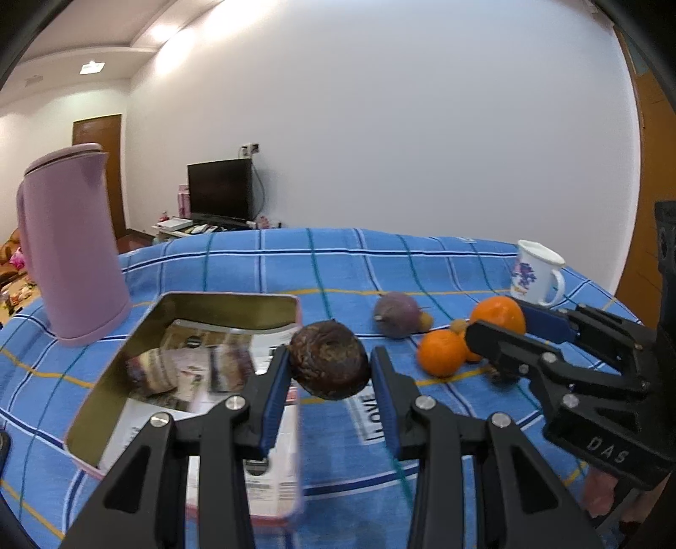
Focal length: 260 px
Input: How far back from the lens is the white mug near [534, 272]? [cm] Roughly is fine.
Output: 32 centimeters
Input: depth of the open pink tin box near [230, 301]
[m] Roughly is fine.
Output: 0.24 meters
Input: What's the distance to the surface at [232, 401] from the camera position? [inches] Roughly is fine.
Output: 3 inches
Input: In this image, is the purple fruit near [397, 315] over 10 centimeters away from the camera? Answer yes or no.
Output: yes
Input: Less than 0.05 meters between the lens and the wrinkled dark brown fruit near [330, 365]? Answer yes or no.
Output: no
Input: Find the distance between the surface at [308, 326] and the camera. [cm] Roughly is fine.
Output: 12 centimeters
